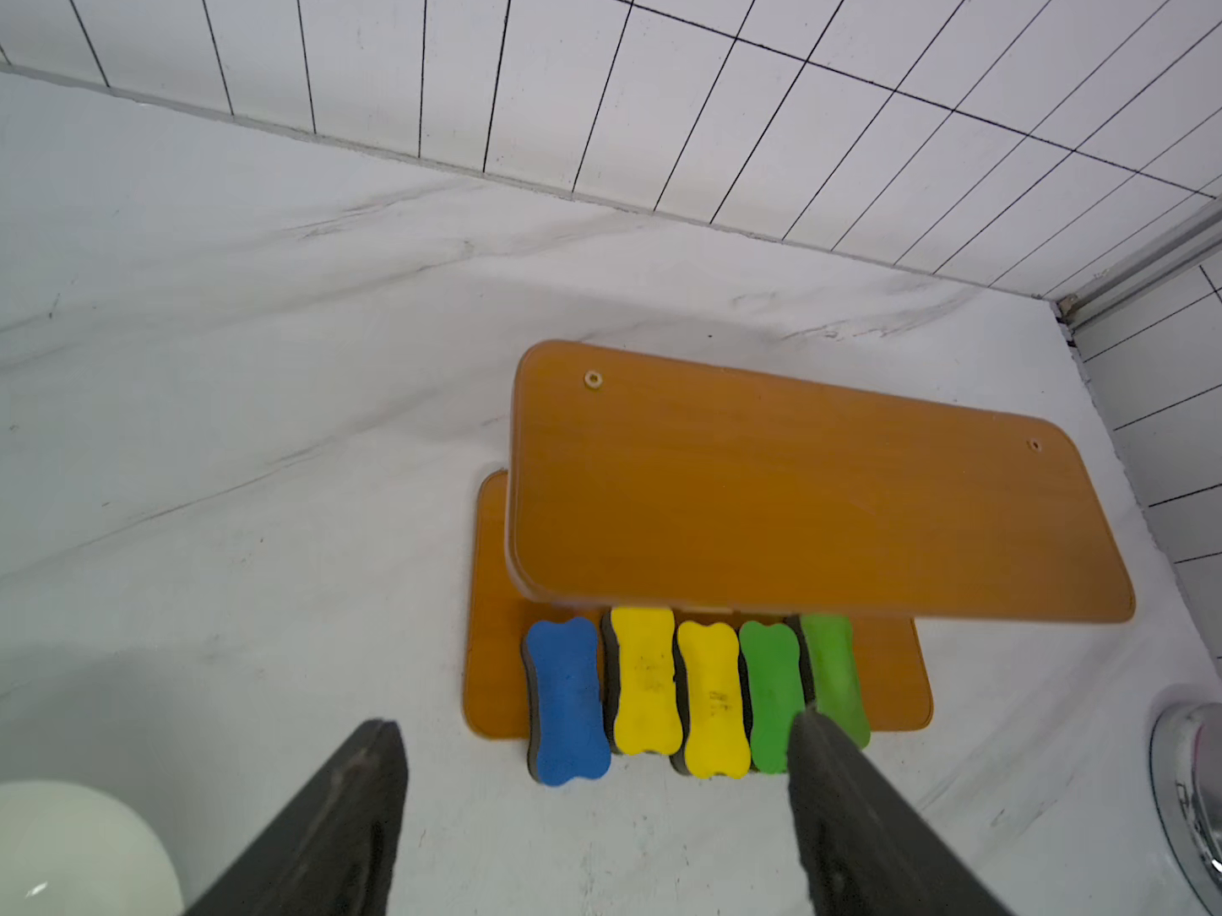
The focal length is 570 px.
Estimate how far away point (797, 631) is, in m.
0.334
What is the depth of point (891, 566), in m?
0.227
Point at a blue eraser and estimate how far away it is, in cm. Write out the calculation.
Position in the image: (571, 754)
Edges: (530, 705), (600, 698)
Size in pixels = sqrt((600 - 530)**2 + (705 - 698)**2) = 70 px
Actual size ~ 3.5 cm
Distance = focal length * actual size / size in pixels = 570 * 3.5 / 70 = 28.5 cm
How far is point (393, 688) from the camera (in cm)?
28.6
